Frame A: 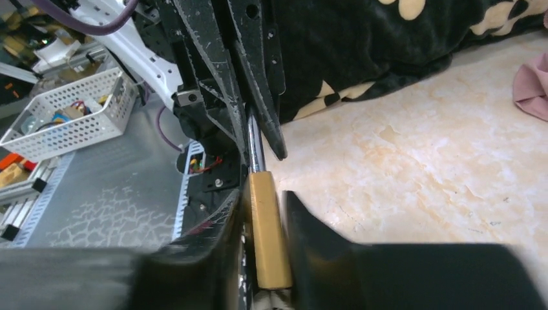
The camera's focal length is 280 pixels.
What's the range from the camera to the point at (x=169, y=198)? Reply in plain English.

The camera depth at the point at (x=169, y=198) is 50.9 centimetres.

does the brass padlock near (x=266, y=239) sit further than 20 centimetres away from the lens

Nope.

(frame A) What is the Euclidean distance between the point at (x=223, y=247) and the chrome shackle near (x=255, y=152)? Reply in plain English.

The actual distance between the point at (x=223, y=247) and the chrome shackle near (x=255, y=152) is close to 6.3 centimetres.

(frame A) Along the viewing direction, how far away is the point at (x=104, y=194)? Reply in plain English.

As far as I can tell, the point at (x=104, y=194) is 57.2 centimetres from the camera.

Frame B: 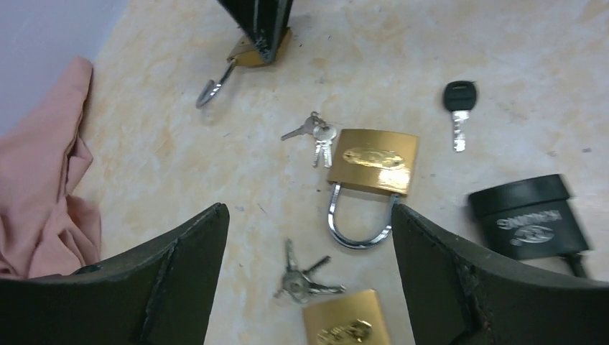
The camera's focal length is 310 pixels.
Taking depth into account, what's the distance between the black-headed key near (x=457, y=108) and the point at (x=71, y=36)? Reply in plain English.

distance from the black-headed key near (x=457, y=108) to the point at (x=71, y=36) is roughly 60.3 centimetres

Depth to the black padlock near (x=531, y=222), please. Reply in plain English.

The distance between the lens and the black padlock near (x=531, y=222) is 18.4 centimetres.

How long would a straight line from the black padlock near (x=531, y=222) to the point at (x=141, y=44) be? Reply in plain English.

The real-world distance between the black padlock near (x=531, y=222) and the point at (x=141, y=44) is approximately 55.8 centimetres.

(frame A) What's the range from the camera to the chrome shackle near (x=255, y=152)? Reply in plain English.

Along the camera's viewing axis, the chrome shackle near (x=255, y=152) is 13.5 centimetres out.

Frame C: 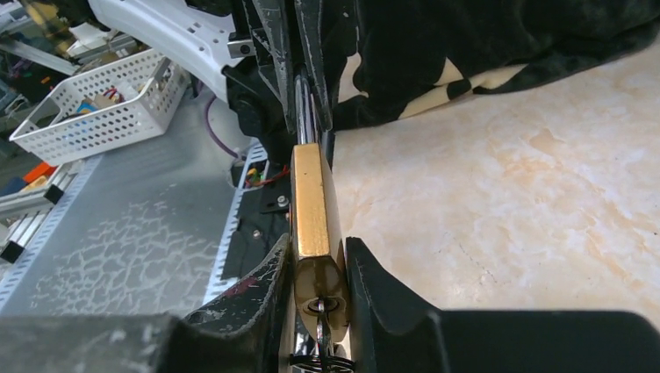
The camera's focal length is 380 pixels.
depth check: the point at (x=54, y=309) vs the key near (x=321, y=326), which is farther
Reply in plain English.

Checking the point at (x=54, y=309) against the key near (x=321, y=326), the farther from the camera turns out to be the point at (x=54, y=309).

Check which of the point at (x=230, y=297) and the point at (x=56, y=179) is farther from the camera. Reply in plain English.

In this photo, of the point at (x=230, y=297) and the point at (x=56, y=179), the more distant one is the point at (x=56, y=179).

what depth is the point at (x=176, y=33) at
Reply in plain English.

The camera's distance to the point at (x=176, y=33) comes out to 42.0 centimetres.

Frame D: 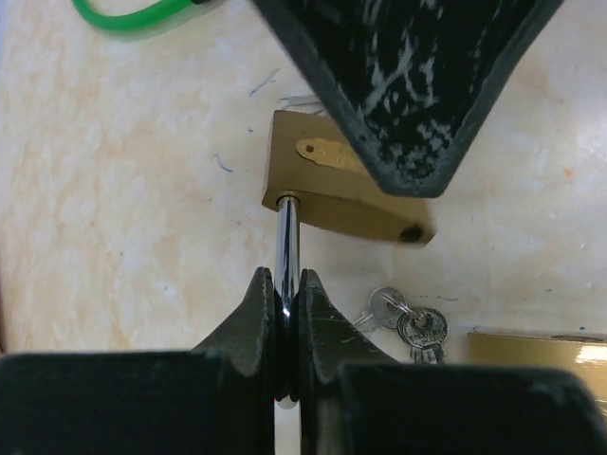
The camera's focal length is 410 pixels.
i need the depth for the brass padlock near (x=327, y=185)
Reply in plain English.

The z-distance from the camera to the brass padlock near (x=327, y=185) is 14.4 centimetres.

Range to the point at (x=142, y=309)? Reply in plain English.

Relative to the camera, the point at (x=142, y=309) sits at a depth of 27.4 centimetres.

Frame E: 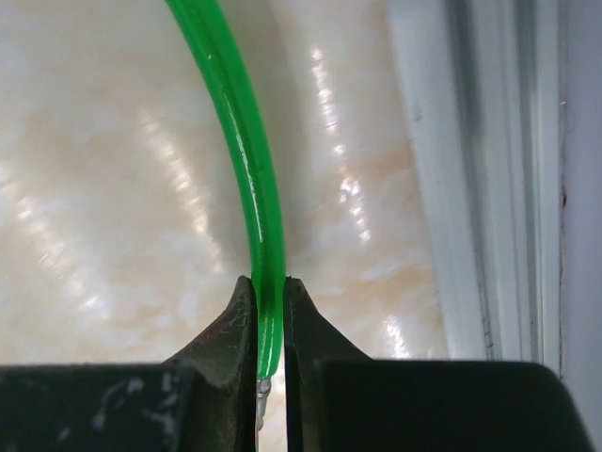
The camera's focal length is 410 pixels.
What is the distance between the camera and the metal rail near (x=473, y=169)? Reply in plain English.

Relative to the camera, the metal rail near (x=473, y=169) sits at a depth of 14.9 centimetres.

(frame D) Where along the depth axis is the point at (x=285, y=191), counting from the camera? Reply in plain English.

The z-distance from the camera to the point at (x=285, y=191) is 14.0 centimetres.

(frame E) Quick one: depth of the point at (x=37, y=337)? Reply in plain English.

The camera depth at the point at (x=37, y=337) is 16.7 centimetres.

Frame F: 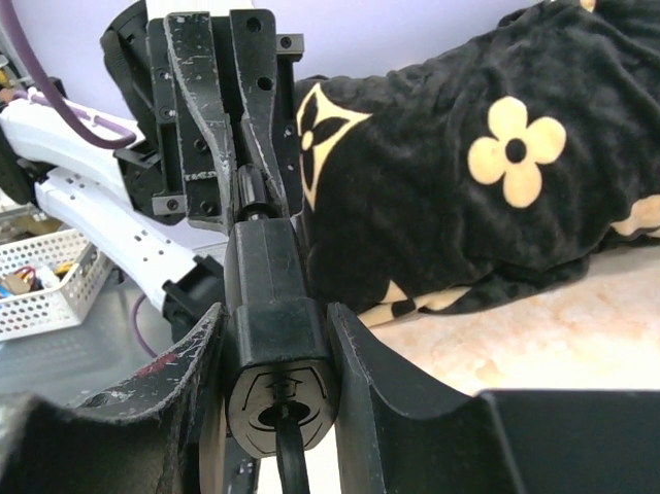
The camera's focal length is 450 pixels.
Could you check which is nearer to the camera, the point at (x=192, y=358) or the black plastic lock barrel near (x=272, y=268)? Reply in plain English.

From the camera's viewpoint, the closer of the point at (x=192, y=358) and the black plastic lock barrel near (x=272, y=268) is the point at (x=192, y=358).

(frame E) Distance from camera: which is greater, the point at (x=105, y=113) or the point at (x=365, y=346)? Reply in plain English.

Given the point at (x=105, y=113) and the point at (x=365, y=346), the farther one from the lens is the point at (x=365, y=346).

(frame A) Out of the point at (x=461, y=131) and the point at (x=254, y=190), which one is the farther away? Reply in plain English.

Depth comparison of the point at (x=461, y=131) and the point at (x=254, y=190): the farther is the point at (x=461, y=131).

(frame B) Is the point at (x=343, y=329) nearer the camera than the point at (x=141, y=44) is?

Yep.

